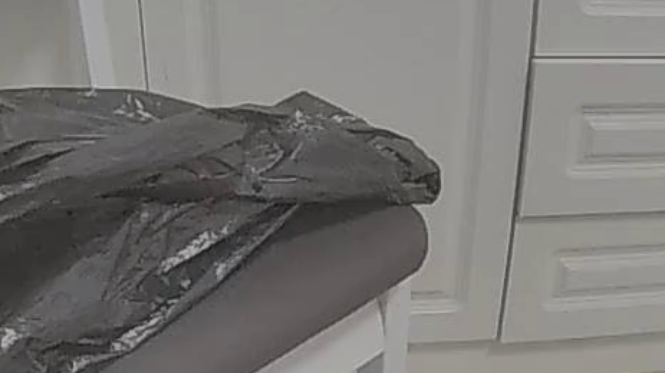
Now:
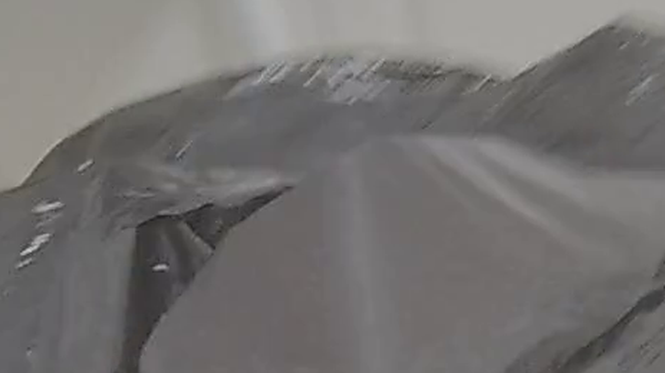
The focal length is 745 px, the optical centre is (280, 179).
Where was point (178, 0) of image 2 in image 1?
[43, 47]
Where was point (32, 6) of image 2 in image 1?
out of view
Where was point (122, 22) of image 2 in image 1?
out of view
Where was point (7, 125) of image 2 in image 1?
out of view
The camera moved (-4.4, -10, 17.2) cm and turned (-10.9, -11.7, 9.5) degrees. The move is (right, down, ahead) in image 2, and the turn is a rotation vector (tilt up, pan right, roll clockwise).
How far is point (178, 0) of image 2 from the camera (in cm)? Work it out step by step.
Match in image 1: (43, 47)
Lens distortion: too large to triangulate
Depth ≈ 57.3 cm
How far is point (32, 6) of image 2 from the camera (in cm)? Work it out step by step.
Match in image 1: out of view, so can't triangulate
Depth ≈ 58.7 cm
